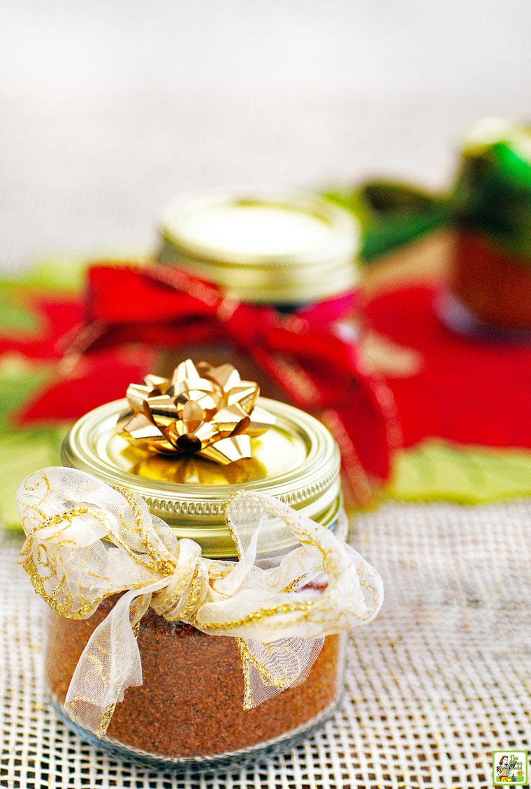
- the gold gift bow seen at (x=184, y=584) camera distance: 36.8 cm
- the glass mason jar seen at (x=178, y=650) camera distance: 37.8 cm
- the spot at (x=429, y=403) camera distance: 61.3 cm
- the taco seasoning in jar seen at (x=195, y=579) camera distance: 37.0 cm
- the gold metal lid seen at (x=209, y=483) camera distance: 38.7 cm
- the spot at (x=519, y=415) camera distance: 60.4 cm
